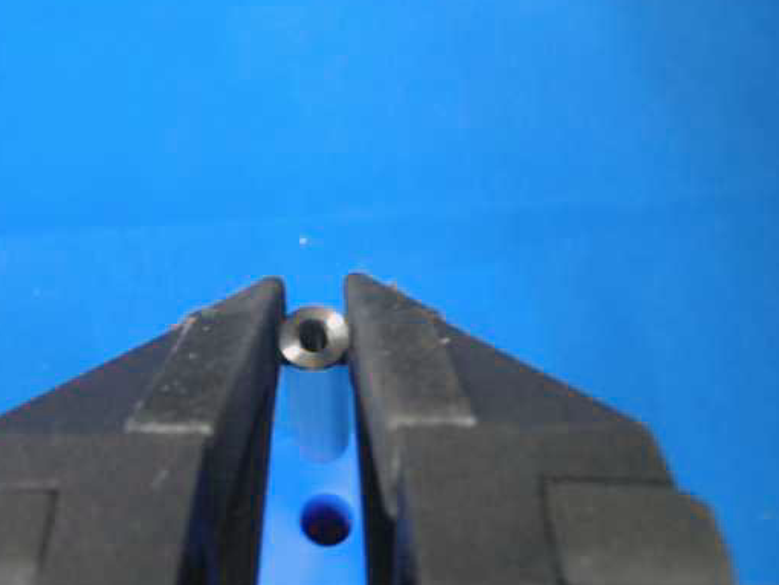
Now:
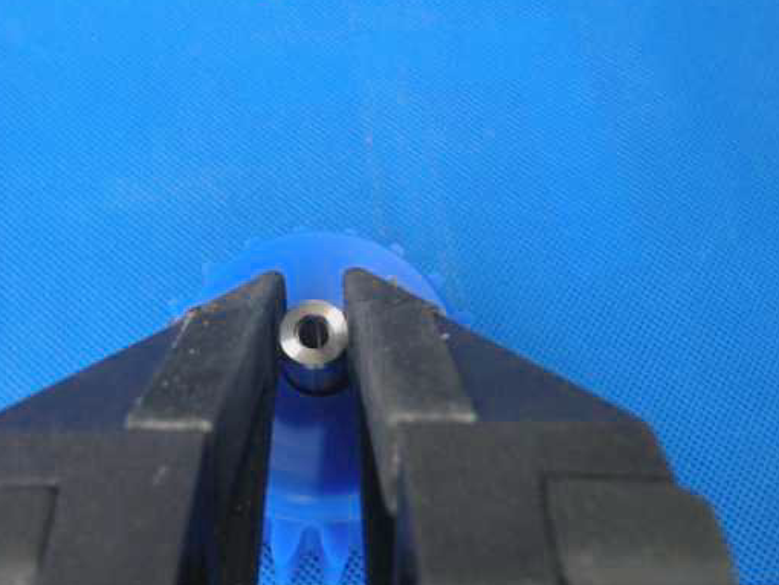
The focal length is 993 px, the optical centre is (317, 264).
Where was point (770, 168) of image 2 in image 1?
[682, 396]
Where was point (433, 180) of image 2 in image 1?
hidden
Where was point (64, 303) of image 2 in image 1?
hidden
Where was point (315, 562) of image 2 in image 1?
out of view
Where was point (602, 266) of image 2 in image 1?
hidden
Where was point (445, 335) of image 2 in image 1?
on the gripper
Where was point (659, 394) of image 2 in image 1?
hidden
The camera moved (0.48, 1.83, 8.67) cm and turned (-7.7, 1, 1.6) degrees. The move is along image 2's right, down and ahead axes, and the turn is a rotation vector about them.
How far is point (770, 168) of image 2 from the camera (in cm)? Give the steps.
Match in image 1: (682, 396)
Lens distortion: small
Corrected for the turn = (682, 396) rotated by (7.7, -1, -1.6) degrees = (661, 252)
Shift in x = 661 - 770 = -109 px
Pixels from centre = 661 - 317 = 344 px
Depth = (focal length * move right - pixels from centre * move ahead) / shift = (993 * 0.48 - 344 * 8.67) / (-109) = (476.64 - 2982.48) / (-109) = -2505.84 / (-109) = 23.0 cm
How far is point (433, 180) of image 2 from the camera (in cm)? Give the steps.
Match in image 1: hidden, so can't triangulate
Depth by eye: about 22.8 cm
